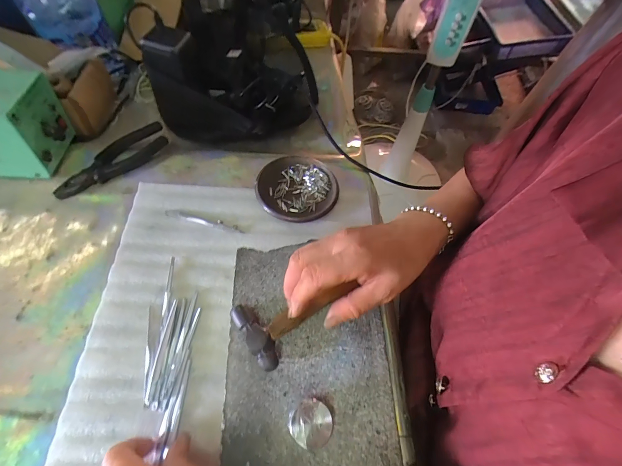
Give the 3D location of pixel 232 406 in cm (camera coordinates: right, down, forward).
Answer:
(-6.8, 14.9, 26.5)

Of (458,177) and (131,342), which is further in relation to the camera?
(458,177)

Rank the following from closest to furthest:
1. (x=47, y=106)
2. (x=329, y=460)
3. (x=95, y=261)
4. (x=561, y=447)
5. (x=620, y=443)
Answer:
(x=620, y=443)
(x=561, y=447)
(x=329, y=460)
(x=95, y=261)
(x=47, y=106)

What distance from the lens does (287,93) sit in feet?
1.634

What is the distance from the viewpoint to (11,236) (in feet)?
1.255

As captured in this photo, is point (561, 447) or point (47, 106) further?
point (47, 106)

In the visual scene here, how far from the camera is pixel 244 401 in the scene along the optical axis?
0.267m

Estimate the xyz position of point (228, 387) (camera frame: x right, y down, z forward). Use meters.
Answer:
(-0.072, 0.136, 0.273)

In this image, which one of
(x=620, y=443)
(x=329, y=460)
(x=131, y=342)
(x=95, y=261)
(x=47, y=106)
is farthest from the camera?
(x=47, y=106)

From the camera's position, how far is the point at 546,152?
24.7 cm

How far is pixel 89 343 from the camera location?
326 mm

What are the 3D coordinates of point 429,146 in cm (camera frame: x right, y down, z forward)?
(48.4, -35.3, 126.6)

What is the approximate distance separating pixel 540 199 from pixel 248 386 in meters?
0.276

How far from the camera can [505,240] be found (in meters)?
0.238

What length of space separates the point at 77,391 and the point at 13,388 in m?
0.065

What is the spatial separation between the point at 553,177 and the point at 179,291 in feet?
1.214

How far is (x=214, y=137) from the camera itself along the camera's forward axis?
0.498 meters

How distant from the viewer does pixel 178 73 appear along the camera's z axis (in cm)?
44.6

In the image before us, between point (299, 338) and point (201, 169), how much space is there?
0.294 m

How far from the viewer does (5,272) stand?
361 mm

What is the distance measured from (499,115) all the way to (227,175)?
4.933ft

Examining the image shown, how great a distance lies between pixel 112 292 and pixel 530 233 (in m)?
0.414

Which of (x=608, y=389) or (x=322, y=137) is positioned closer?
(x=608, y=389)
